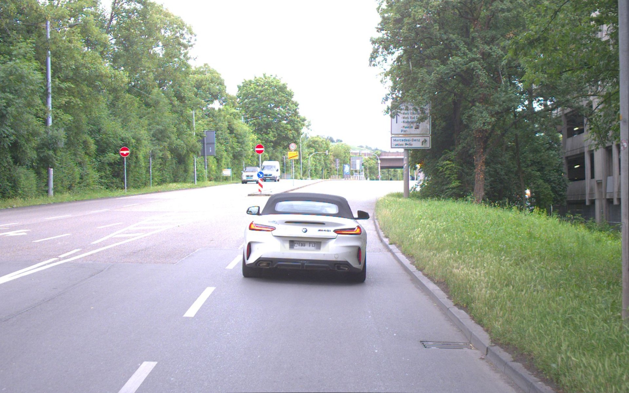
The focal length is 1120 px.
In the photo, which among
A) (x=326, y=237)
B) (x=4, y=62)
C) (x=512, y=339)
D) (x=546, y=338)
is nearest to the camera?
(x=546, y=338)

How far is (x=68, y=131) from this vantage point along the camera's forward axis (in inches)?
2016

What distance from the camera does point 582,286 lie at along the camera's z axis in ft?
45.7

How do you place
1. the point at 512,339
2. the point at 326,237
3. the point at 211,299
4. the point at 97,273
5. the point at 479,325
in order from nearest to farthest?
the point at 512,339 → the point at 479,325 → the point at 211,299 → the point at 326,237 → the point at 97,273

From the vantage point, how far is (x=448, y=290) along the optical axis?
15264 millimetres

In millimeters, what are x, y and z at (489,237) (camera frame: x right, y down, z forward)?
(3838, 962, 24331)

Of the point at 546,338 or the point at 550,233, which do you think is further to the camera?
the point at 550,233

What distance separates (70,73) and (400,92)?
58.9 feet

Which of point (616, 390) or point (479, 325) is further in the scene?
point (479, 325)

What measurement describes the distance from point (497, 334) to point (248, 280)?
604 centimetres

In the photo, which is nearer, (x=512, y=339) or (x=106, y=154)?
(x=512, y=339)

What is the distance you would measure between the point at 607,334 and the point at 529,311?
282 centimetres

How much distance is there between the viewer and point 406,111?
52827mm

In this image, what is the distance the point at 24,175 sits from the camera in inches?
1855

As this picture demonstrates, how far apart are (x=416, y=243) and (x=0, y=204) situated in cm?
2324

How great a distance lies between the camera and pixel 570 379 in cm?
797

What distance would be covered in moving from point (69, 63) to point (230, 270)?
130 feet

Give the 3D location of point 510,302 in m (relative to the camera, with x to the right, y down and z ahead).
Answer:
(2.08, 1.14, 11.77)

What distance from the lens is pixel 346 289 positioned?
16.0m

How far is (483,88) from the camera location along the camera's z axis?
1815 inches

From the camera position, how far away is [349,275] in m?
15.7

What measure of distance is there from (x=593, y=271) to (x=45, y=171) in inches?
1519

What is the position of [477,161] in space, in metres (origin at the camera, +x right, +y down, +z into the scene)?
(8.19, -1.54, 55.78)
